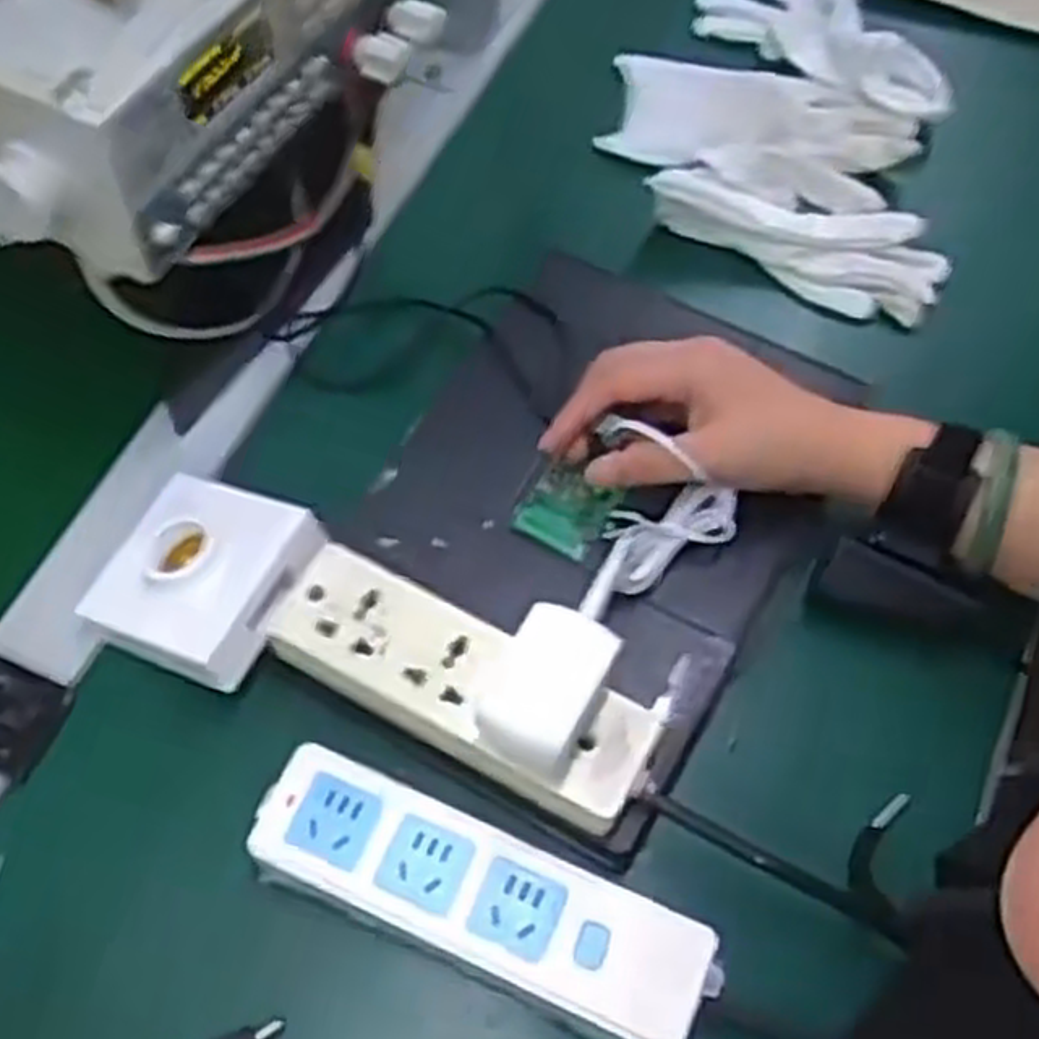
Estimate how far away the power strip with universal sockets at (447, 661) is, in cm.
52.0
